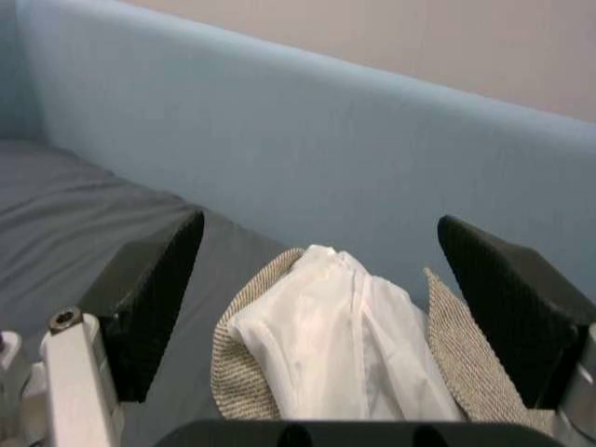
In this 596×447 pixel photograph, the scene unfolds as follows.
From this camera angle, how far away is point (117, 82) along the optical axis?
86.0 cm

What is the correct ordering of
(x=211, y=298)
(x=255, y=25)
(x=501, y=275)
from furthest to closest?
(x=255, y=25) > (x=211, y=298) > (x=501, y=275)

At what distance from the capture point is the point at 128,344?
2.99 inches

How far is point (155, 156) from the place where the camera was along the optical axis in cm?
87.4

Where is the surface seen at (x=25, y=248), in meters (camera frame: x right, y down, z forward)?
(-0.423, 0.028, 0.475)

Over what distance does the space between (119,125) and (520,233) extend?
105.8cm

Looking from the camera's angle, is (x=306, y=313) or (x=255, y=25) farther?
(x=255, y=25)

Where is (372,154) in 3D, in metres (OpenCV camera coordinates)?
(0.183, -0.125, 0.715)

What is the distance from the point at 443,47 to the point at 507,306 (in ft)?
2.653

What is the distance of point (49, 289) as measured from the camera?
421mm

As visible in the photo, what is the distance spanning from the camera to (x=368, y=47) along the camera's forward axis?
2.622ft

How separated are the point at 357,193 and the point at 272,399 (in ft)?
1.526

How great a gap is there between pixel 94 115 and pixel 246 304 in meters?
0.796

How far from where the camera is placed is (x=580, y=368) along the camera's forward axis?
0.076m

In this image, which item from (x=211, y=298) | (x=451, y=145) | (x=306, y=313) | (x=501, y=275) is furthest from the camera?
(x=451, y=145)

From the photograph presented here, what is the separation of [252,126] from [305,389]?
0.561m

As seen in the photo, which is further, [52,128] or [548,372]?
[52,128]

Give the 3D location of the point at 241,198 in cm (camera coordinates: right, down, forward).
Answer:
(-14.4, -5.3, 82.7)

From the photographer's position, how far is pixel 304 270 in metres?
0.435

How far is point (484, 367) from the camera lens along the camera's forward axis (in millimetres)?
396

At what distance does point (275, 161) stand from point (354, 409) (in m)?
0.536

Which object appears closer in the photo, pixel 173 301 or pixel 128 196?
pixel 173 301

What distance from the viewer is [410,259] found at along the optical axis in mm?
736
